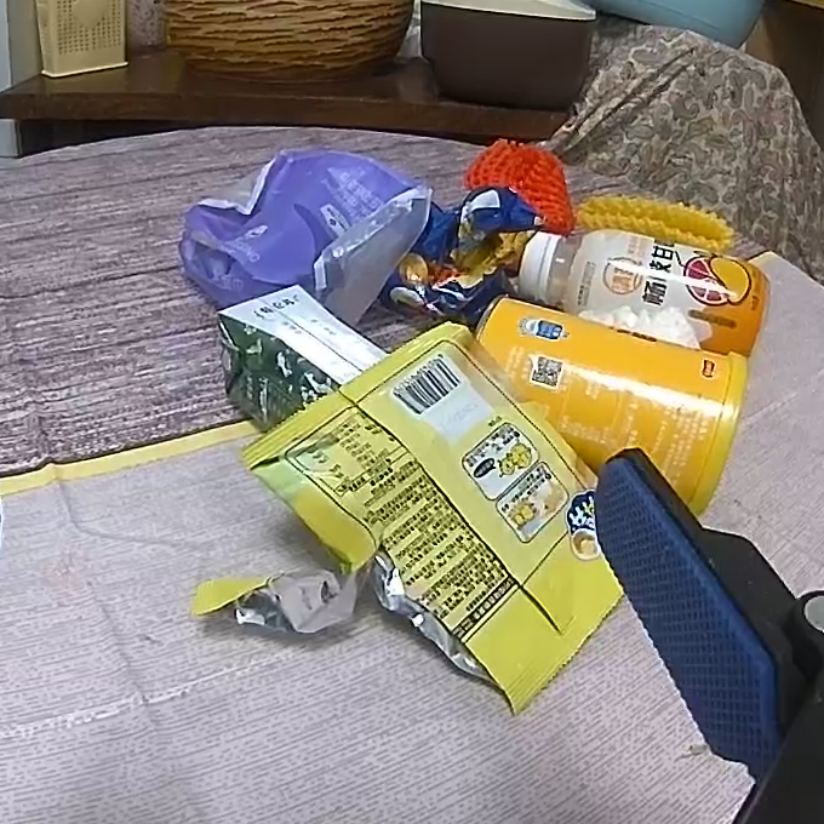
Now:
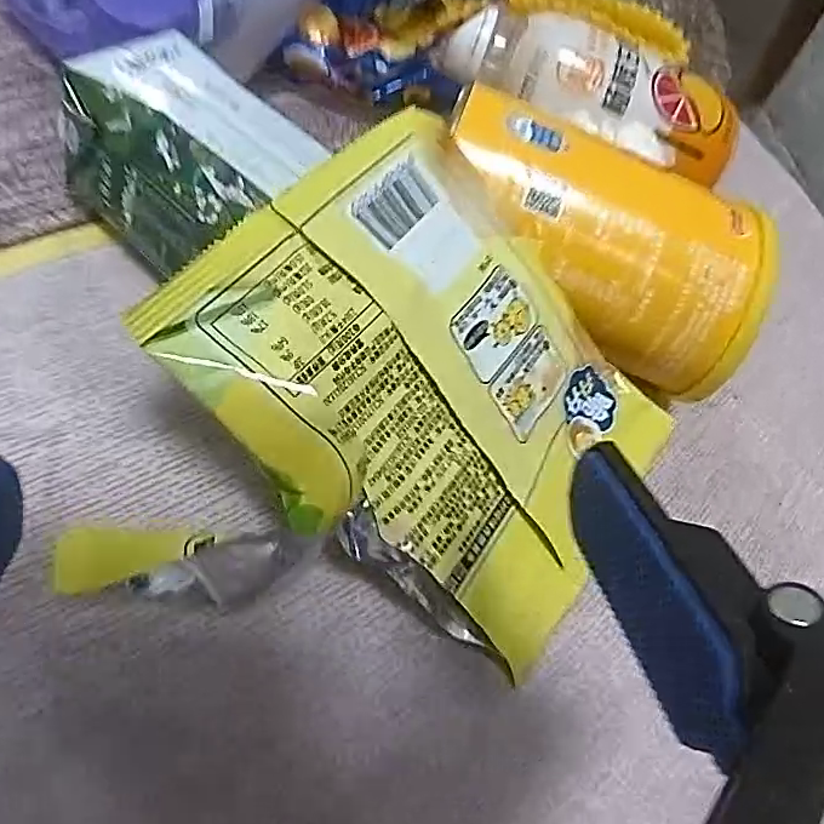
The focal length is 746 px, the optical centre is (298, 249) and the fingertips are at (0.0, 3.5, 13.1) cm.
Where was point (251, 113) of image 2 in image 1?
[342, 337]
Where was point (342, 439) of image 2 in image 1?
[377, 528]
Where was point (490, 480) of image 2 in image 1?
[495, 565]
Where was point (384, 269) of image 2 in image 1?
[413, 426]
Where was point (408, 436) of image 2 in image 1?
[428, 531]
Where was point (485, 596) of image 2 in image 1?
[488, 645]
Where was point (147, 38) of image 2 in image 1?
[278, 291]
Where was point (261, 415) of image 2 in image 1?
[321, 510]
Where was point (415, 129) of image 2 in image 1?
[445, 337]
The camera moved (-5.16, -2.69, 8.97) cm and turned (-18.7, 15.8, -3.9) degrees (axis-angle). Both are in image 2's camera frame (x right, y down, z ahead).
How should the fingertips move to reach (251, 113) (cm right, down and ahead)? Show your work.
Match in image 1: (342, 337)
Lens distortion: small
With the camera's turn undone = (342, 337) rotated by (18.7, -15.8, 3.9) degrees = (133, 84)
Parallax in x = 133 - 251 = -118 px
Pixels from centre = 133 - 298 = -165 px
Depth = (focal length * move right - pixels from centre * move ahead) / parallax = (746 * (-5.16) - (-165) * 8.97) / (-118) = (-3849.36 - (-1480.05)) / (-118) = -2369.31 / (-118) = 20.1 cm
Right of the camera = (x - centre x) * depth / focal length = (251 - 298) * 20.1 / 746 = -1.3 cm
Down from the camera = (y - centre y) * depth / focal length = (113 - 249) * 20.1 / 746 = -3.7 cm
Offset = (right, down, depth) - fingertips = (-1.3, -3.7, 20.1) - (0.0, 3.5, 13.1) = (-1.3, -7.2, 7.0) cm
Is that point where the fingertips would close? no
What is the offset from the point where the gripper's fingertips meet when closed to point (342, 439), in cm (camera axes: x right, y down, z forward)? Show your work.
Match in image 1: (377, 528)
Lens distortion: small
With the camera's turn undone = (377, 528) rotated by (18.7, -15.8, 3.9) degrees = (159, 270)
Parallax in x = 159 - 342 = -183 px
Pixels from centre = 159 - 298 = -139 px
Depth = (focal length * move right - pixels from centre * move ahead) / parallax = (746 * (-5.16) - (-139) * 8.97) / (-183) = (-3849.36 - (-1246.83)) / (-183) = -2602.53 / (-183) = 14.2 cm
Right of the camera = (x - centre x) * depth / focal length = (342 - 298) * 14.2 / 746 = 0.8 cm
Down from the camera = (y - centre y) * depth / focal length = (439 - 249) * 14.2 / 746 = 3.6 cm
Offset = (right, down, depth) - fingertips = (0.8, 3.6, 14.2) - (0.0, 3.5, 13.1) = (0.8, 0.1, 1.1) cm
Is that point where the fingertips would close? maybe
